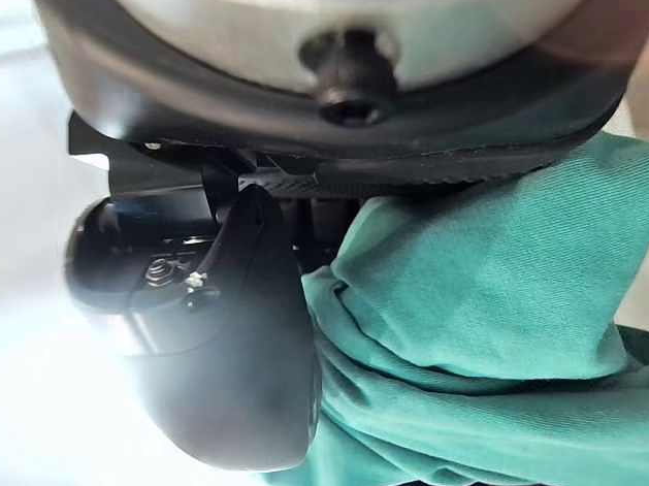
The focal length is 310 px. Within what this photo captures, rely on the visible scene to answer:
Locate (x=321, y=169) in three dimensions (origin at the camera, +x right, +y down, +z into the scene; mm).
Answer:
(-1, -17, 71)

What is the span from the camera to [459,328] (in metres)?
0.082

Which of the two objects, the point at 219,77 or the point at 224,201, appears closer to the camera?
the point at 219,77

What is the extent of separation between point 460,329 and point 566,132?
0.167ft

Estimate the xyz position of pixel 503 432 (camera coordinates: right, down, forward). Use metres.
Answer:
(0.051, 0.054, 0.087)

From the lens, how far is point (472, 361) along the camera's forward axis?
0.084m

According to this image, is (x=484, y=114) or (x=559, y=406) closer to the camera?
(x=484, y=114)

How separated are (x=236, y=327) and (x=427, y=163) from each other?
0.051m

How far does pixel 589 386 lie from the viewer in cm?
8.4

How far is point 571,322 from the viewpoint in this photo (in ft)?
0.247

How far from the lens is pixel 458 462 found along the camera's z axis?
0.104m

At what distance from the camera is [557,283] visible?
2.87 inches

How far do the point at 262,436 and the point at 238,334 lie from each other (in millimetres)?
31

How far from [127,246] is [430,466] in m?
0.118

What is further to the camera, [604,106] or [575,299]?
[575,299]

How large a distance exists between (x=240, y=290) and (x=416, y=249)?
0.150 ft

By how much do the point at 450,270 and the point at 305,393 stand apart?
0.049 m

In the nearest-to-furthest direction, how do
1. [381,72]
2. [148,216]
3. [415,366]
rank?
[381,72], [148,216], [415,366]

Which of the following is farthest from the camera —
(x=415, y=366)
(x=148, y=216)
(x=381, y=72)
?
(x=415, y=366)

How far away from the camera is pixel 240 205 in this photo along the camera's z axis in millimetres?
68

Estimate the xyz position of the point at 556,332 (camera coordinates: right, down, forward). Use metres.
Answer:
(0.058, 0.023, 0.077)

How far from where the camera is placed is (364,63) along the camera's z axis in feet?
0.143

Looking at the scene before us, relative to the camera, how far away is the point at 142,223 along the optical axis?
66 millimetres
